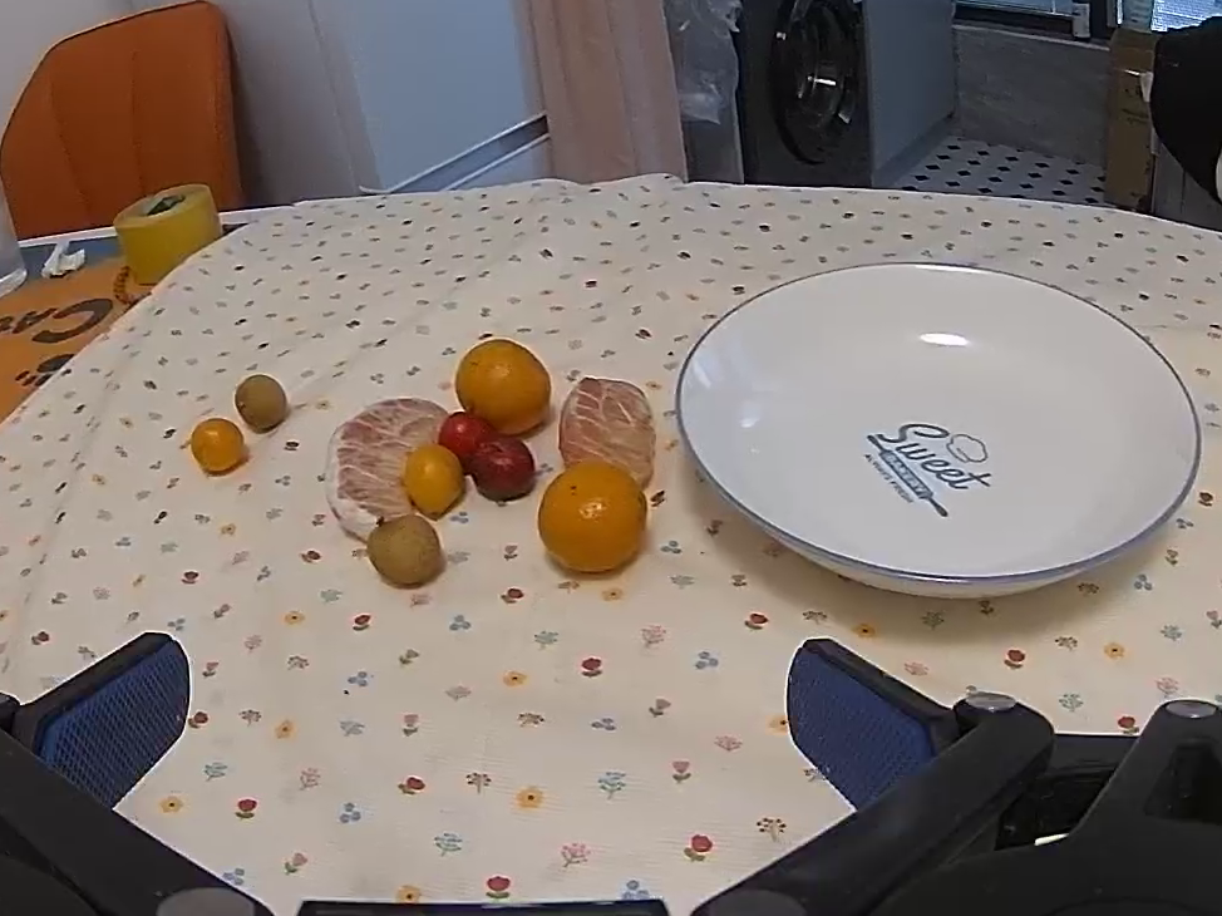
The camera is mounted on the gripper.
Looking at the image, the small orange fruit at pixel (592, 505) is positioned relative to the tape roll in this vertical direction: down.
To place the cloth at pixel (522, 732) at the white plate at pixel (947, 432), the robot would have to move it horizontally to the right in the image.
The tape roll is the target; the vertical direction the cloth at pixel (522, 732) needs to travel in the image is up.
Sliding the cloth at pixel (522, 732) over to the white plate at pixel (947, 432) would move it in the image in this vertical direction: up.
The tape roll lies, in relation to the white plate at pixel (947, 432), on the left side of it in the image.
